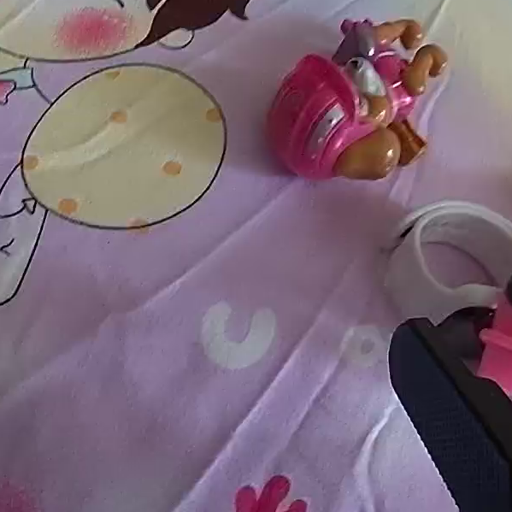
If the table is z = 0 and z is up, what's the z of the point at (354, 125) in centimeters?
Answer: 2.9 cm
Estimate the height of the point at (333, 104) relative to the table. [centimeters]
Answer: 3.2 cm
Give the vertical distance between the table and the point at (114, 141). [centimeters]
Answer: 0.0 cm
